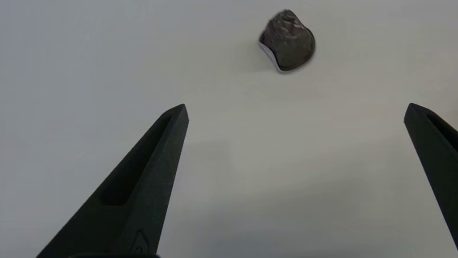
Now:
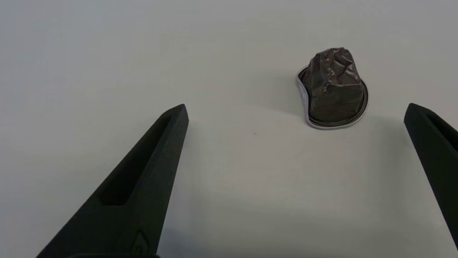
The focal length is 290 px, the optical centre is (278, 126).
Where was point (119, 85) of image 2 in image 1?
[126, 99]
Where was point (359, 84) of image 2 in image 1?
[306, 31]
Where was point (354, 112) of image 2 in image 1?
[308, 52]
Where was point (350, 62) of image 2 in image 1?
[294, 18]
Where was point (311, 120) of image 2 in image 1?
[281, 69]
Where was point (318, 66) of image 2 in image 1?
[273, 29]
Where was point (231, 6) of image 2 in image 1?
[183, 3]
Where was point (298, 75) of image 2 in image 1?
[259, 40]
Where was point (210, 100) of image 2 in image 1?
[202, 83]
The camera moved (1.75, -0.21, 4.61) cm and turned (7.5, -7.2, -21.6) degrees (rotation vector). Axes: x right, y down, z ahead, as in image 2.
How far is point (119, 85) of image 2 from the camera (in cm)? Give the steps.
In image 1: (126, 99)
Lens distortion: small
Without the rotation = (126, 99) rotated by (-7.5, 7.2, 21.6) degrees = (183, 93)
Disparity in x = 183 − 119 = 64 px
Pixels from centre = 183 − 278 = -95 px
Depth = (focal length × move right − pixels from centre × move ahead) / disparity = (290 × 1.75 − (-95) × 4.61) / 64 = (507.5 − (-437.95)) / 64 = 945.45 / 64 = 14.8 cm
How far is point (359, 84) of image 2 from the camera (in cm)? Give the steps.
In image 1: (306, 31)
Lens distortion: small
Without the rotation = (306, 31) rotated by (-7.5, 7.2, 21.6) degrees = (367, 92)
Disparity in x = 367 − 359 = 8 px, too small to triangulate
Depth by eye ≈ 11.7 cm
